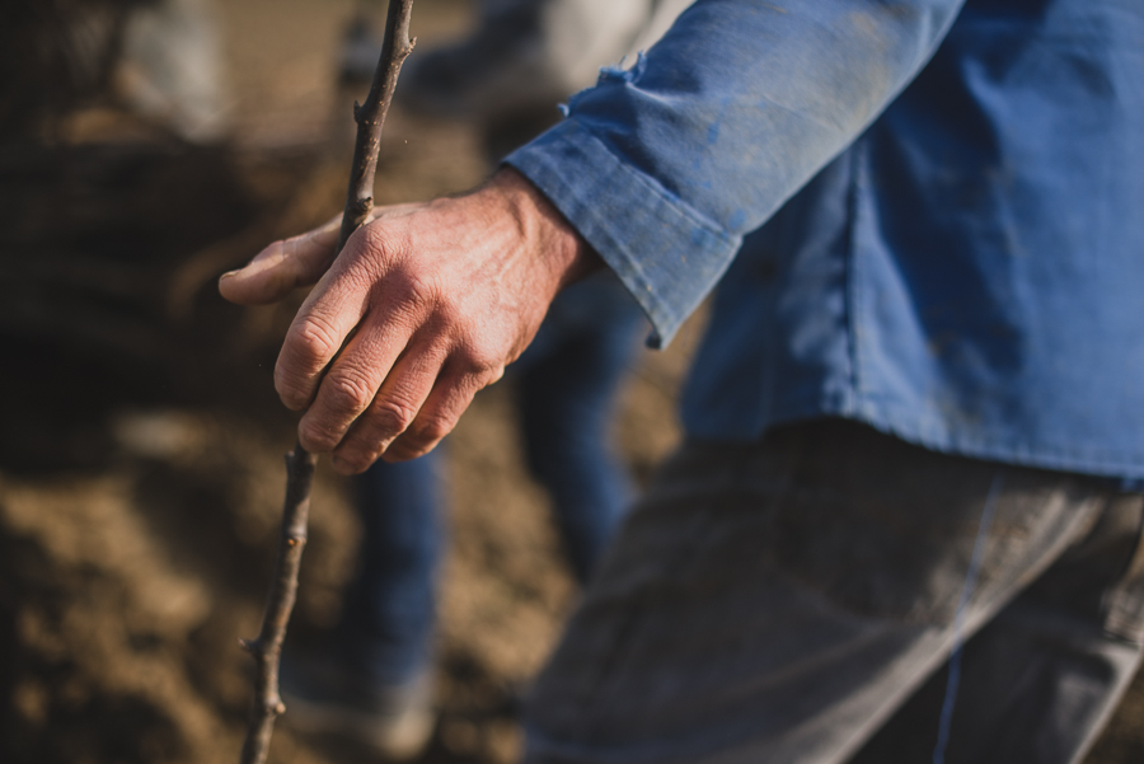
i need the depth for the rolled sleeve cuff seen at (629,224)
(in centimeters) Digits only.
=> 54.1
